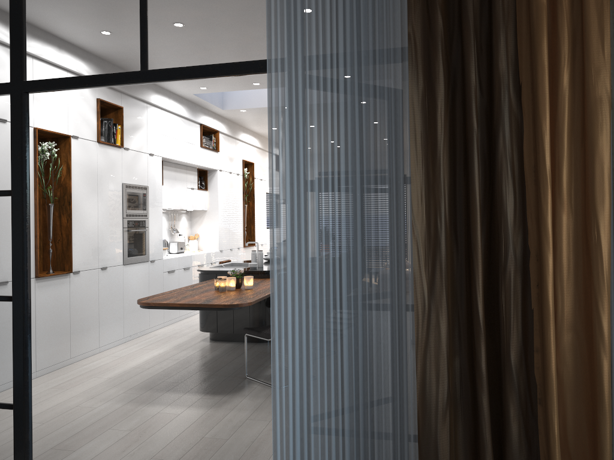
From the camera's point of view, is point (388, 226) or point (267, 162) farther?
point (267, 162)

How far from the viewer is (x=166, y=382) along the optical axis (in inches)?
191

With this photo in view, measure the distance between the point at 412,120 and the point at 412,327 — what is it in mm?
716

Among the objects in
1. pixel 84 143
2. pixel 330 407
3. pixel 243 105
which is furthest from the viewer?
pixel 243 105

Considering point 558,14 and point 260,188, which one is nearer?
point 558,14

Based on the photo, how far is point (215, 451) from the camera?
338 centimetres

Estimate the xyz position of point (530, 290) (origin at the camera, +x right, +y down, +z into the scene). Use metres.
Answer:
(0.73, 0.25, 1.74)

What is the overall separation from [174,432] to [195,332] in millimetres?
3386

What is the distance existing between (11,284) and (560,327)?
241 cm

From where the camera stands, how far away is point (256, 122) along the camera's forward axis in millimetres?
10089

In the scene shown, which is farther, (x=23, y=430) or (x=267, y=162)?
(x=267, y=162)

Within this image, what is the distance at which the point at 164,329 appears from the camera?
24.0 feet

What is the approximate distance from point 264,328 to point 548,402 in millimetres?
3588

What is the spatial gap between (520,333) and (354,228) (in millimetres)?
657

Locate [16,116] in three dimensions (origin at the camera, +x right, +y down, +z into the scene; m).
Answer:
(-1.40, -0.48, 2.57)

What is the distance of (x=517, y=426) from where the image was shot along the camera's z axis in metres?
1.71

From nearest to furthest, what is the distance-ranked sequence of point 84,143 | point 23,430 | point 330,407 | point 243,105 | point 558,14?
1. point 558,14
2. point 330,407
3. point 23,430
4. point 84,143
5. point 243,105

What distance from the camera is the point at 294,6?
2.00m

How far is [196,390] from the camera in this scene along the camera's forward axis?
462 cm

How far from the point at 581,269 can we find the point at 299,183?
998mm

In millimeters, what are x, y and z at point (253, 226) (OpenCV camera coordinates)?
(-1117, 211, 11192)

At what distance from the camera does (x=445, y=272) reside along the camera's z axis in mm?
1729

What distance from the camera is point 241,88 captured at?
754cm
